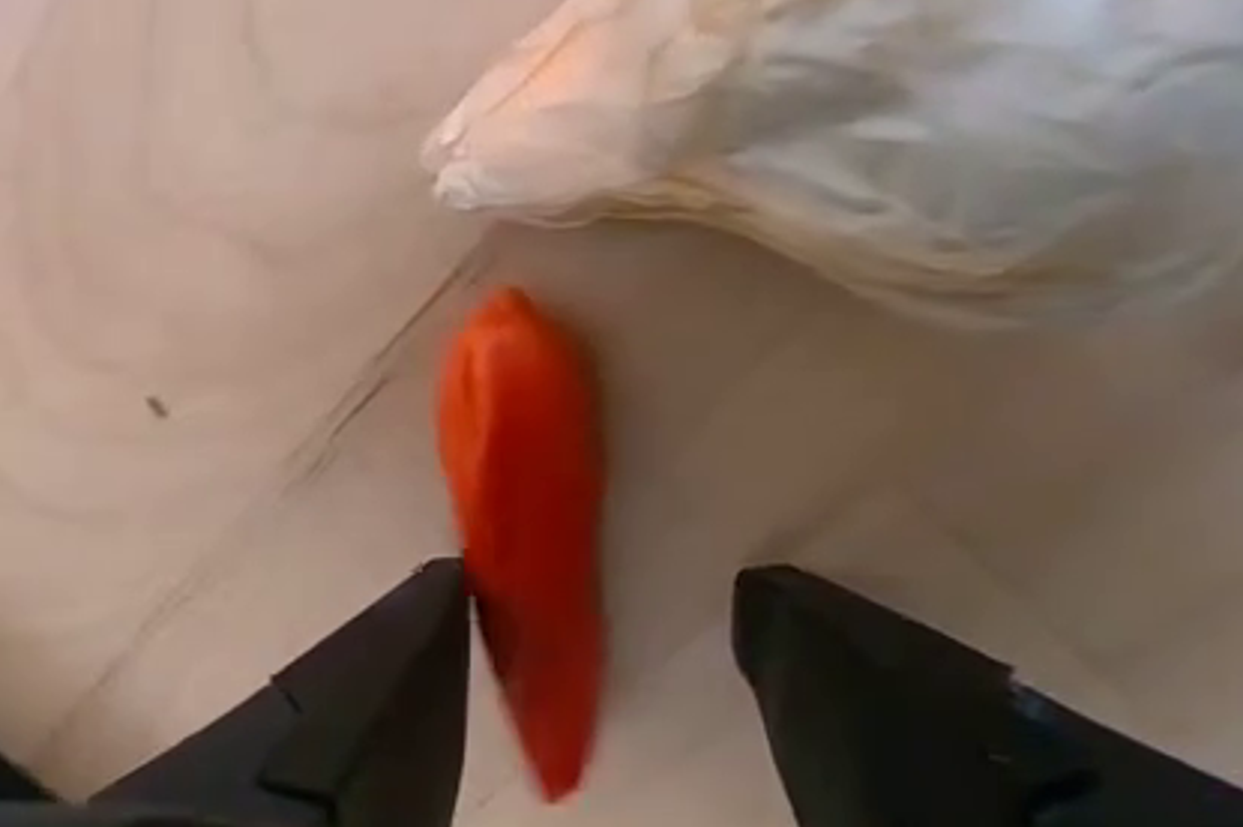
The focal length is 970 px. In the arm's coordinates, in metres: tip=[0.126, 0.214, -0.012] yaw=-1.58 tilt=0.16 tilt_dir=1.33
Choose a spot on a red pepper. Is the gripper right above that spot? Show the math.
Red pepper: at (531, 525)
Going straight down, the gripper lands at: (615, 619)
Gap right in the image ≈ -0.008 m
Gap up in the image ≈ 0.013 m
Image right, in the arm's axes = (cos(yaw), sin(yaw)) = (cos(-1.58), sin(-1.58)) = (-0.009, -1.000)
Image up, in the arm's axes = (-sin(yaw), cos(yaw)) = (1.000, -0.009)
Move = gap right * image right + gap up * image up = -0.008 * (-0.009, -1.000) + 0.013 * (1.000, -0.009) = (0.013, 0.008) m
Target = tip + move = (0.126, 0.214) + (0.013, 0.008) = (0.139, 0.222) m
Length of the move = sqrt(0.013^2 + 0.008^2) = 0.015 m
Lined up (within 0.02 m)? 0.015 < 0.02, so yes
